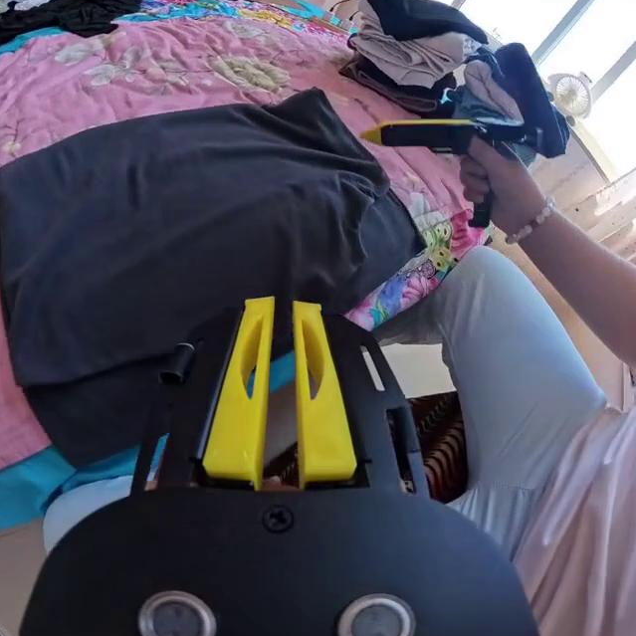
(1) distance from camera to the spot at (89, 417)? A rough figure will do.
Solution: About 17 centimeters.
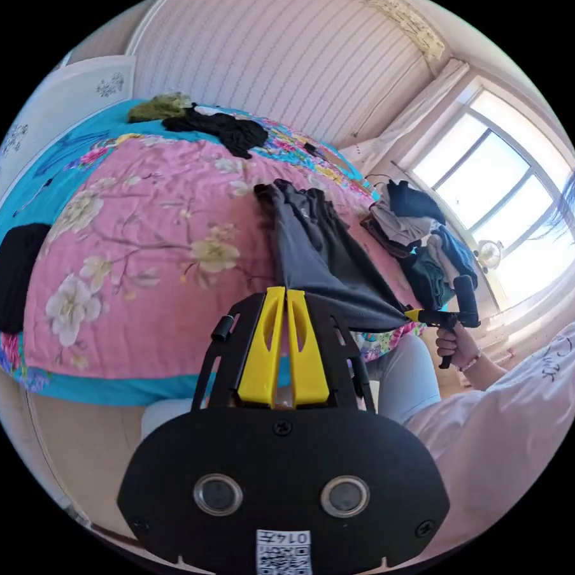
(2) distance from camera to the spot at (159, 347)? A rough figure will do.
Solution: About 23 centimeters.
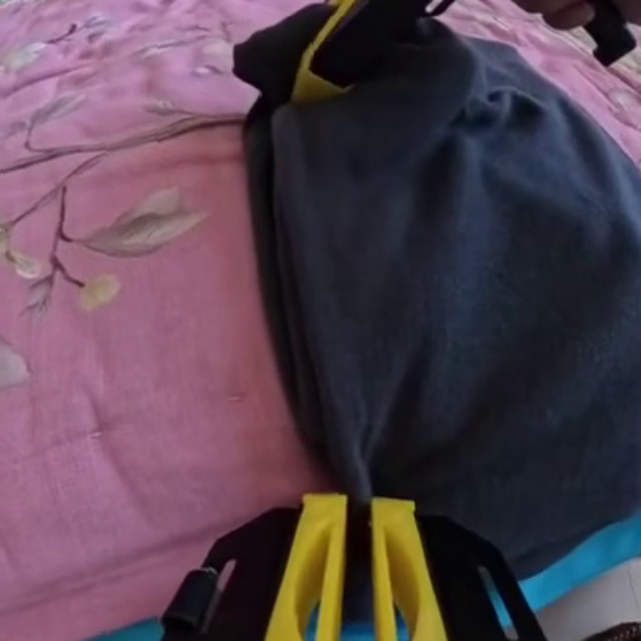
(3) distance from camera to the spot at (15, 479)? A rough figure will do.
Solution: About 15 centimeters.
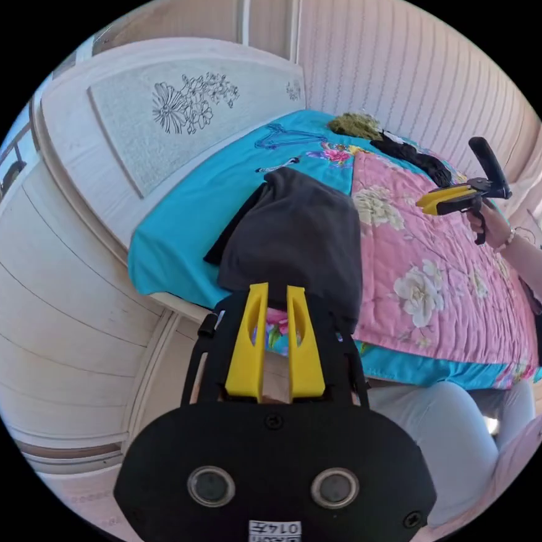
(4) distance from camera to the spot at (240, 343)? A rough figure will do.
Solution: About 8 centimeters.
